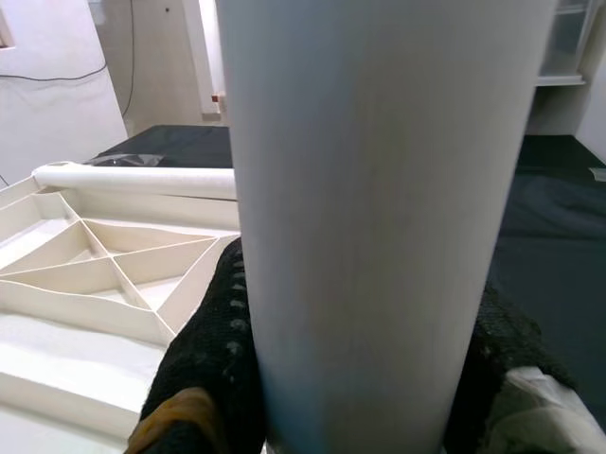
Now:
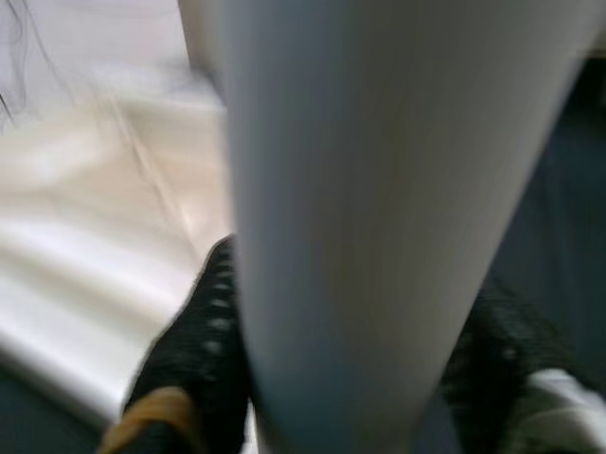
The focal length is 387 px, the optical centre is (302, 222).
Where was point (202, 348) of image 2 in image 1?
on the gripper
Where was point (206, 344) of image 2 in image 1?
on the gripper
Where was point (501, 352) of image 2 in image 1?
on the gripper
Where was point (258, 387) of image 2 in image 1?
on the gripper
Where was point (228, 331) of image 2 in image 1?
on the gripper
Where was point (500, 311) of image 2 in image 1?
on the gripper
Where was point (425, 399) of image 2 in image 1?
on the gripper
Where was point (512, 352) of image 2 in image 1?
on the gripper
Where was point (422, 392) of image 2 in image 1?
on the gripper
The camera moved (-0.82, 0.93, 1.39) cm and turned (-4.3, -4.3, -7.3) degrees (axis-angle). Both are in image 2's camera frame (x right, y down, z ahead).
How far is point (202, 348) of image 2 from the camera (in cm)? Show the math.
In image 1: it moves with the camera, so can't triangulate
Depth by eye ≈ 5.7 cm
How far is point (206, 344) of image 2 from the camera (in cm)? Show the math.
In image 1: it moves with the camera, so can't triangulate
Depth by eye ≈ 5.8 cm
